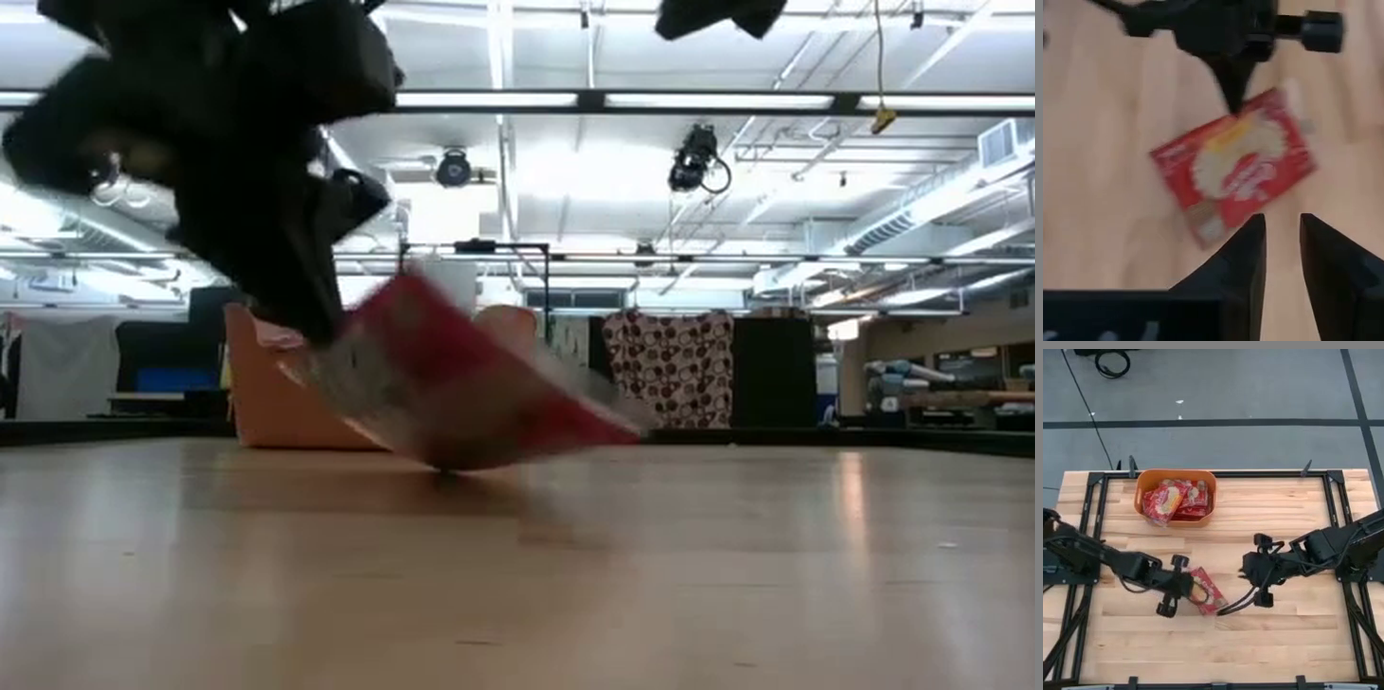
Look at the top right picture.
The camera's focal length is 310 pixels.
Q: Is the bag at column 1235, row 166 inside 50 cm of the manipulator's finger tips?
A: yep
